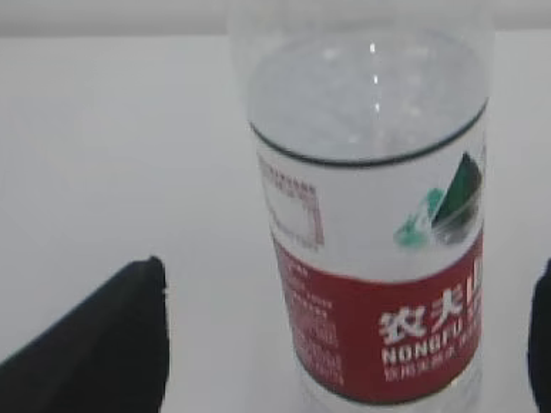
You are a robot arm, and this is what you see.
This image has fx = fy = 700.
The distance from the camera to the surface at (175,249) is 12.9 in.
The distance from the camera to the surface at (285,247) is 7.4 in.
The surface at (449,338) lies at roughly 7.8 in from the camera.
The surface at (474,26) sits 17.2 in from the camera.
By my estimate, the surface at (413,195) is 6.4 in from the camera.
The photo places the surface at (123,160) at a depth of 15.2 in.
